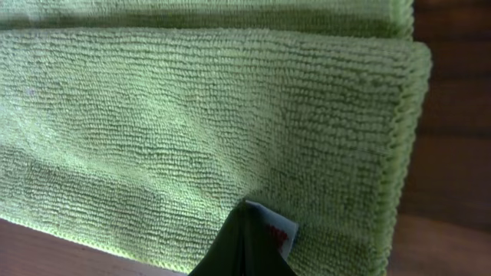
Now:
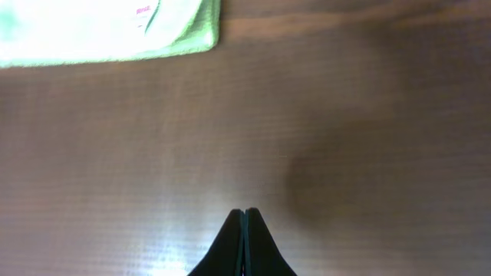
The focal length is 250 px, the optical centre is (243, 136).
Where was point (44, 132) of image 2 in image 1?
out of view
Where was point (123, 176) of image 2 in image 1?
out of view
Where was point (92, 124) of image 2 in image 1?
out of view
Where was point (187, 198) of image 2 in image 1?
out of view
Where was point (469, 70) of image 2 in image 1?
out of view
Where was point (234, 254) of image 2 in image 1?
on the gripper
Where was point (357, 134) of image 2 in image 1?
out of view
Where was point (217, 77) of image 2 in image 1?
out of view
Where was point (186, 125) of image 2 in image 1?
out of view
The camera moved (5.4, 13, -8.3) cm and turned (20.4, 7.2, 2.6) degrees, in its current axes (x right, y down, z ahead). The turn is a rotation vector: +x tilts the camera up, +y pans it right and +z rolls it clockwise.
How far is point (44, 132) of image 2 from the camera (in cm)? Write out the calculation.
In image 1: out of view, so can't triangulate
Depth ≈ 16.5 cm
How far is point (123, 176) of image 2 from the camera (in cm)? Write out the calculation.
In image 1: out of view, so can't triangulate
Depth ≈ 14.9 cm
